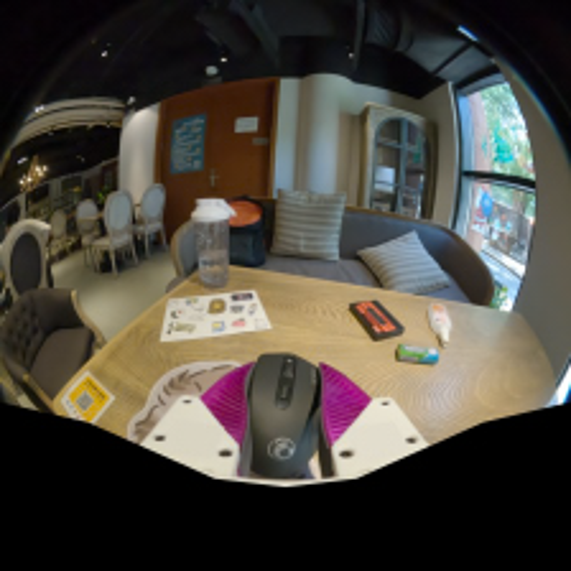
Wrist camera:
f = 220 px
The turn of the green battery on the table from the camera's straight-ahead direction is 77°.
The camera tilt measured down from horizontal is 28°.
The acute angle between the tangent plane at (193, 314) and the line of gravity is 89°.
